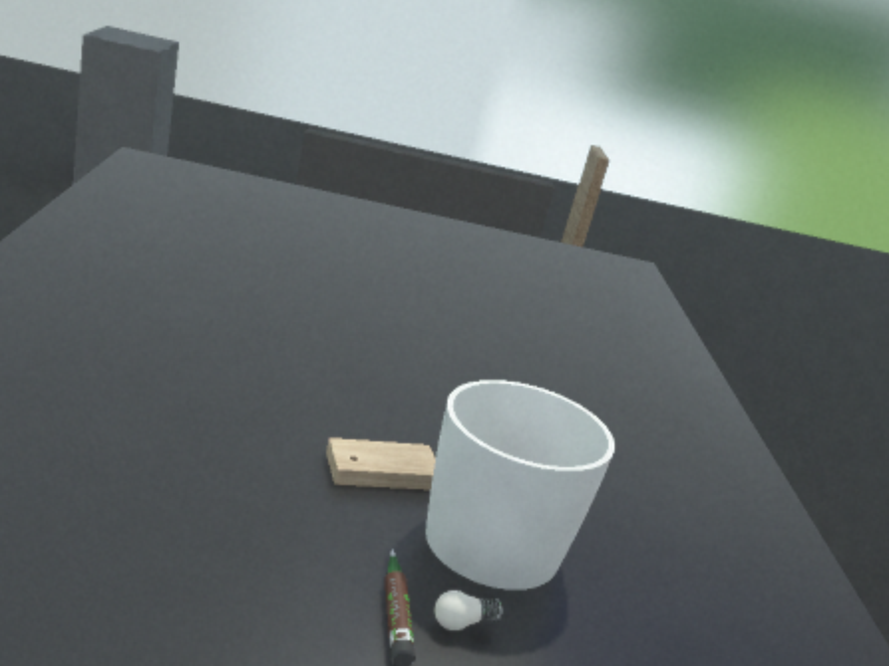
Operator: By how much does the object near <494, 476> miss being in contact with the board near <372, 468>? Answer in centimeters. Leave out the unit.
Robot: 1.5
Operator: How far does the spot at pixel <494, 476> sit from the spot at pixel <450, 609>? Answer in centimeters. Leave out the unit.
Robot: 7.2
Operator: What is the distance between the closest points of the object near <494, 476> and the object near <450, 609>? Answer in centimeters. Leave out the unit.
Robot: 2.5
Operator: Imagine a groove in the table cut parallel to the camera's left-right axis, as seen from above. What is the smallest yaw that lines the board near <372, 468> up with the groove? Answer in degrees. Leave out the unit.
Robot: 15
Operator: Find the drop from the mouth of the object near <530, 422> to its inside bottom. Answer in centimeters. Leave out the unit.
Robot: 8.0
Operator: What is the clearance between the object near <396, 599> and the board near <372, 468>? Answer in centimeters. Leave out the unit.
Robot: 7.2
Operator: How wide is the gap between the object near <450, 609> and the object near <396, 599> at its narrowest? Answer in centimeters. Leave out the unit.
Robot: 1.3
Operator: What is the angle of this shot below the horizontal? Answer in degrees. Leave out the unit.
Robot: 23
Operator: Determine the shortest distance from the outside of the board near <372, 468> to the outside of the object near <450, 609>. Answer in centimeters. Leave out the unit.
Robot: 11.5
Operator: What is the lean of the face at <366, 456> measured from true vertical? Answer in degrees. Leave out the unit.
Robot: 89
